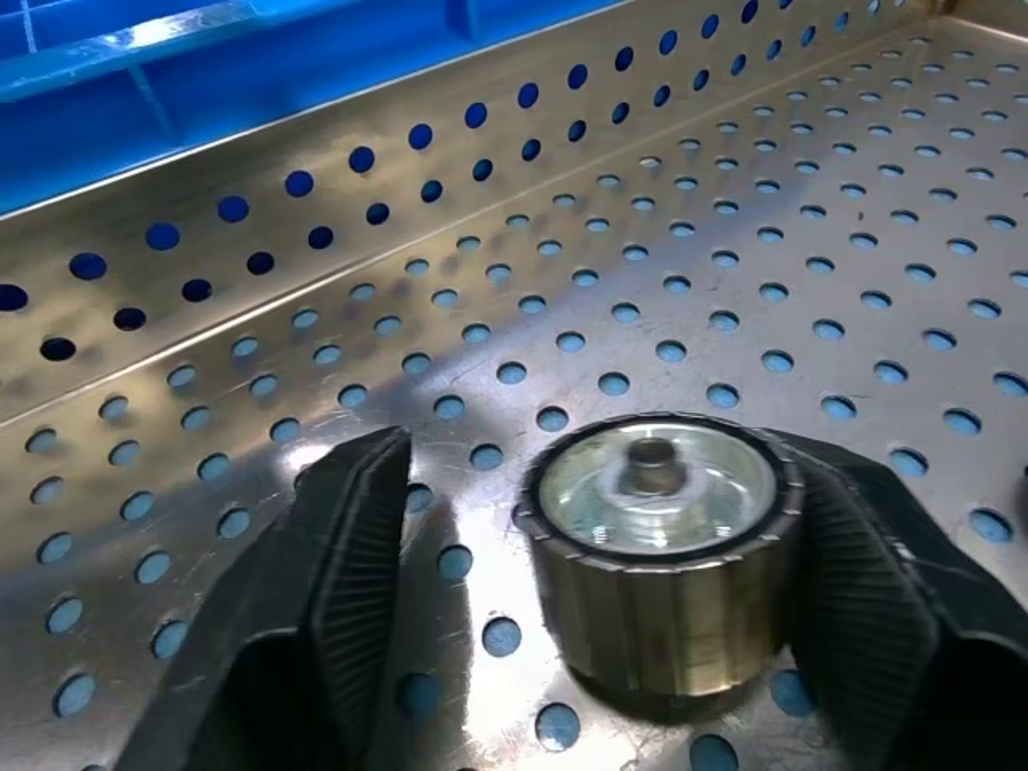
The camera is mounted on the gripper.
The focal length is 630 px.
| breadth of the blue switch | Not in frame |
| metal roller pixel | (667, 554) |
